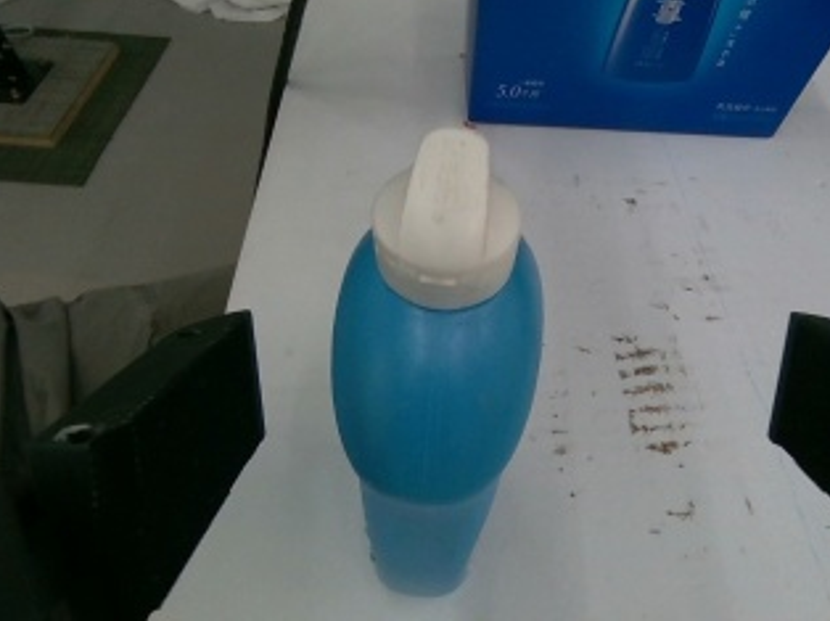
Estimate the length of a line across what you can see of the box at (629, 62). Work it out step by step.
True size ≈ 24.2 cm
Edge pixels: (471, 62), (818, 62)
Size in pixels = 818 − 471 = 347 px
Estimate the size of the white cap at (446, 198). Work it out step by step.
True size ≈ 3.8 cm
Edge pixels: (446, 130), (446, 307)
Size in pixels = 307 − 130 = 177 px
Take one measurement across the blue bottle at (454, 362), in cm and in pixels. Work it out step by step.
True size ≈ 4.9 cm
Edge pixels: (335, 355), (538, 367)
Size in pixels = √((538 − 335)² + (367 − 355)²) = 203 px
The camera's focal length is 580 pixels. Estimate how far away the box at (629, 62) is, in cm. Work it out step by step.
Depth = focal length × true size ÷ size in pixels = 580 × 24.2 ÷ 347 = 40.4 cm
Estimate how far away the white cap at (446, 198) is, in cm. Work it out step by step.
Depth = focal length × true size ÷ size in pixels = 580 × 3.8 ÷ 177 = 12.5 cm
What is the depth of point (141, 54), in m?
1.56
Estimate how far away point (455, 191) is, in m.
0.12
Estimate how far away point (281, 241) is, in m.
0.36
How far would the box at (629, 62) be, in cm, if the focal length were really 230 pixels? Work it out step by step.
Depth = focal length × true size ÷ size in pixels = 230 × 24.2 ÷ 347 = 16.0 cm
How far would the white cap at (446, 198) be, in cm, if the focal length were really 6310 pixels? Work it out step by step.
Depth = focal length × true size ÷ size in pixels = 6310 × 3.8 ÷ 177 = 135.5 cm
